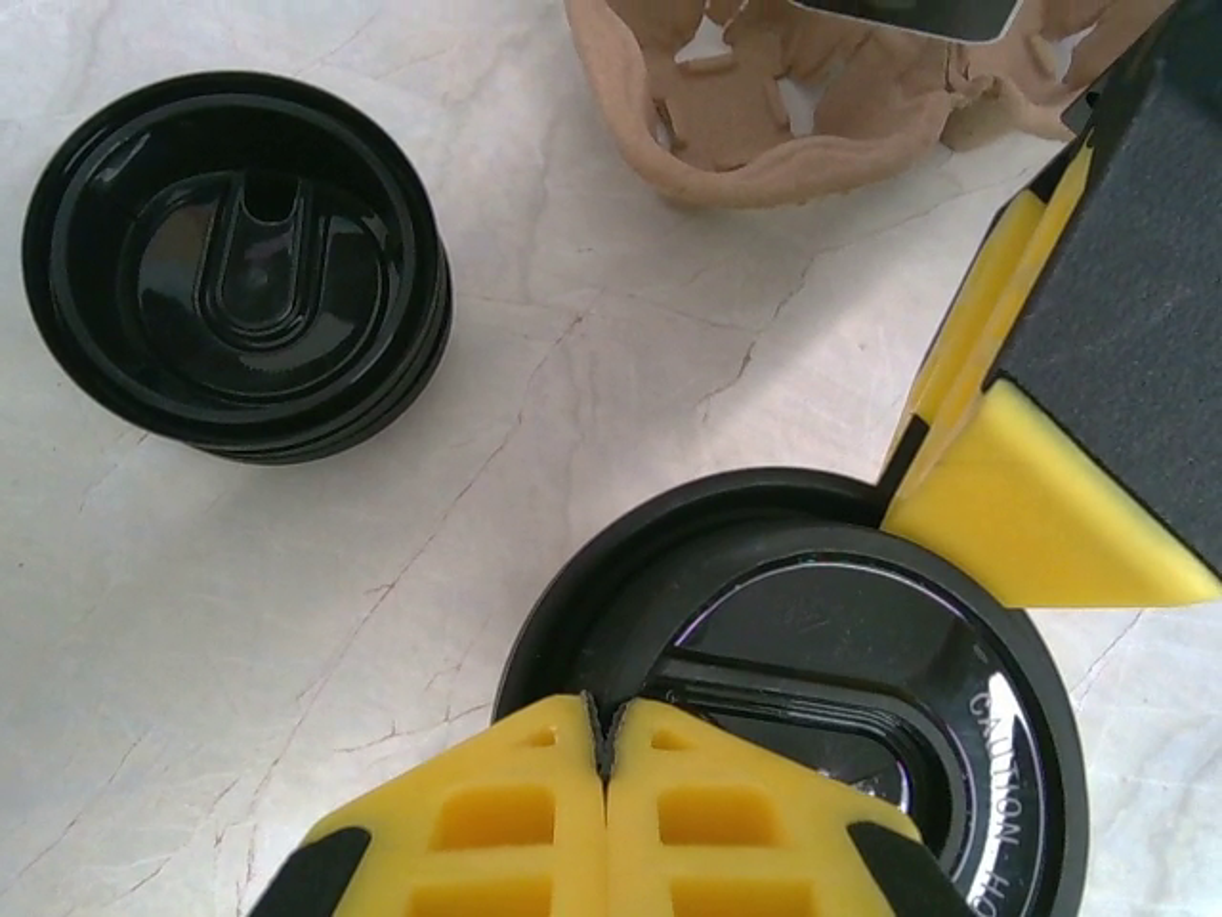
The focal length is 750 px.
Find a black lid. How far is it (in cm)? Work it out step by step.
Position in the image: (239, 277)
Opposite edges: (183, 439), (300, 85)
Span in pixels = √((300 - 183)² + (439 - 85)²) = 373 px
Physical span ≈ 8.4 cm
Distance from the camera = focal length × physical span / span in pixels = 750 × 8.4 / 373 = 16.9 cm
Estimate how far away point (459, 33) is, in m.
0.230
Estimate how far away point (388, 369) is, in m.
0.168
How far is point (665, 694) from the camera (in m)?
0.092
